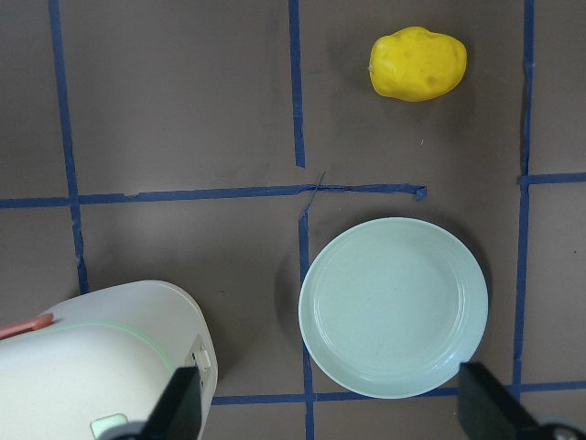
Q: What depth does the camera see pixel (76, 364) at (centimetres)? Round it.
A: Around 29 cm.
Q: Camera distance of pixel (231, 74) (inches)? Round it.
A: Around 17 in.
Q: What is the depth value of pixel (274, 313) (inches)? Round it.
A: Around 19 in.
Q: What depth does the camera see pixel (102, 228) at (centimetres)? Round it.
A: Around 46 cm.
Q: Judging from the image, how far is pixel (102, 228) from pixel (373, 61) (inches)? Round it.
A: Around 13 in.
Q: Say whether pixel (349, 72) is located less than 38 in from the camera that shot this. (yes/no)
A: Yes.
